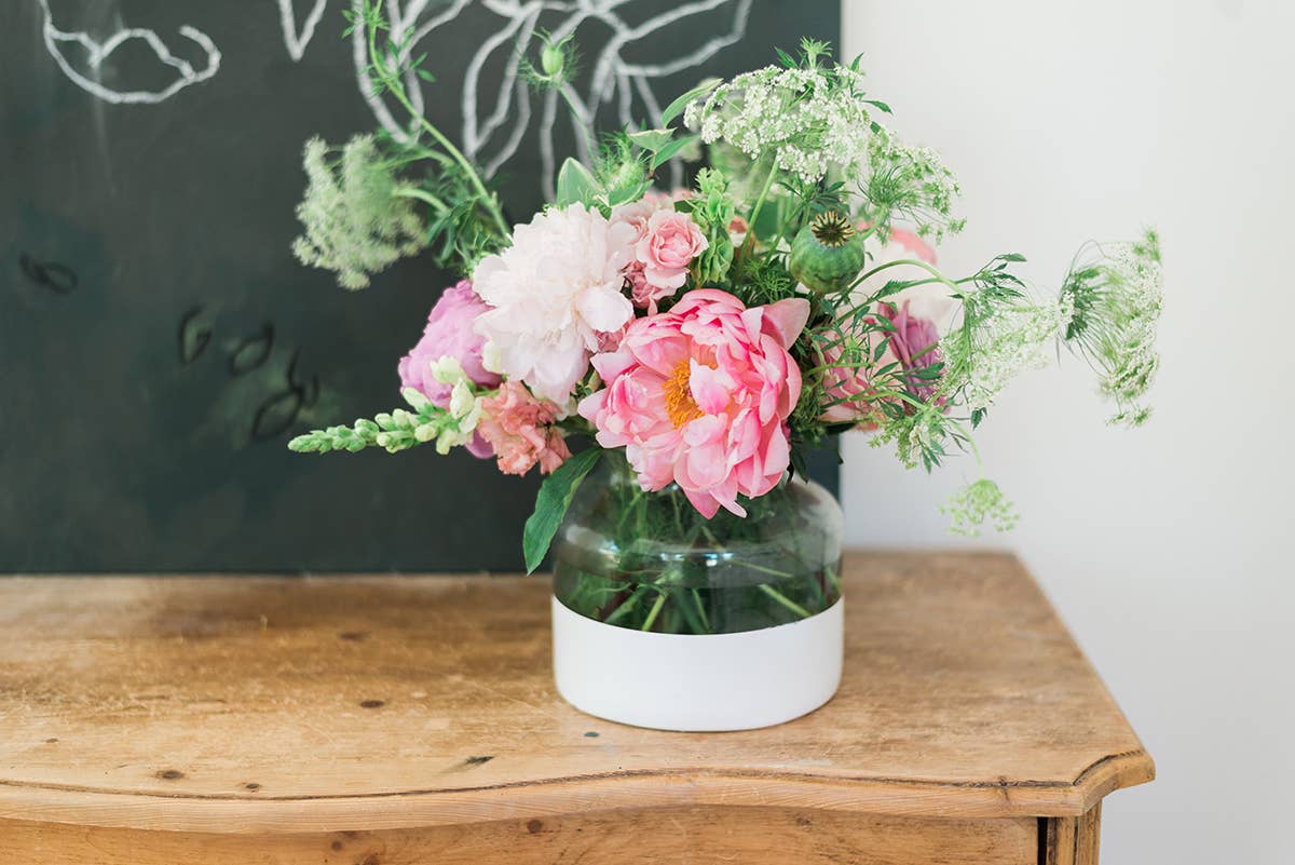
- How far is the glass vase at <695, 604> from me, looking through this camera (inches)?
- Approximately 40.3 in
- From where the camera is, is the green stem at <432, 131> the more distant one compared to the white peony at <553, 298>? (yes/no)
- Yes
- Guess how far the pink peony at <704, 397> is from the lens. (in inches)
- Approximately 36.0 in
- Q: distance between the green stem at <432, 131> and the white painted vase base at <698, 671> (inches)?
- Approximately 16.1 in
